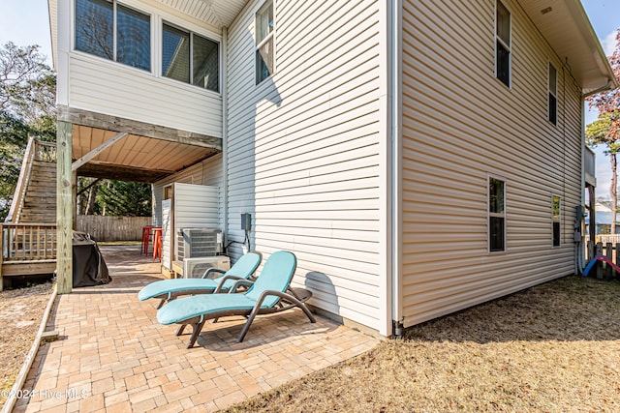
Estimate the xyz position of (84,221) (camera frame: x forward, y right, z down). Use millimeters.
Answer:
(16078, -12416, 854)

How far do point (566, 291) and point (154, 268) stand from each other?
9565 mm

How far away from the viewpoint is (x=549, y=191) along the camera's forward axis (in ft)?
22.4

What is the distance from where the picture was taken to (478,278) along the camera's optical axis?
178 inches

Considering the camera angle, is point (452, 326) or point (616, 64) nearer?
point (452, 326)

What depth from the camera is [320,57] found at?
4.18 metres

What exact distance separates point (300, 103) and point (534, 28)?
5.69 m

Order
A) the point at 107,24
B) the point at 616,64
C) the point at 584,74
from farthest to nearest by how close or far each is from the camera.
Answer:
the point at 616,64, the point at 584,74, the point at 107,24

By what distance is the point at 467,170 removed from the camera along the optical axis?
435 centimetres

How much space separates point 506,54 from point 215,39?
20.6ft

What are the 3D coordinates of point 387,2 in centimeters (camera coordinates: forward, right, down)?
(325, 87, -228)

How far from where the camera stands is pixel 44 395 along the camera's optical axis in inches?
84.8

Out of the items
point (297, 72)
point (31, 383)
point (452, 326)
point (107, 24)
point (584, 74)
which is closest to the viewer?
point (31, 383)

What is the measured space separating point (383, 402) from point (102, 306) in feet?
14.2

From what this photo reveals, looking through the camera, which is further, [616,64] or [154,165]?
[616,64]

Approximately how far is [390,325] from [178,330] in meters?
2.40

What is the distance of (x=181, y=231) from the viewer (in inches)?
246

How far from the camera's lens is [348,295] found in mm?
3629

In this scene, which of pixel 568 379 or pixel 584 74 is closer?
pixel 568 379

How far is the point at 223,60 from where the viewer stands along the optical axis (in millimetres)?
7152

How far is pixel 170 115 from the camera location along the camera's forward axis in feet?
20.7

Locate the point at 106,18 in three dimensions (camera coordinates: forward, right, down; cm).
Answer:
(564, -395, -364)

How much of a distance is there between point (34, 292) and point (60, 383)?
4.69 m
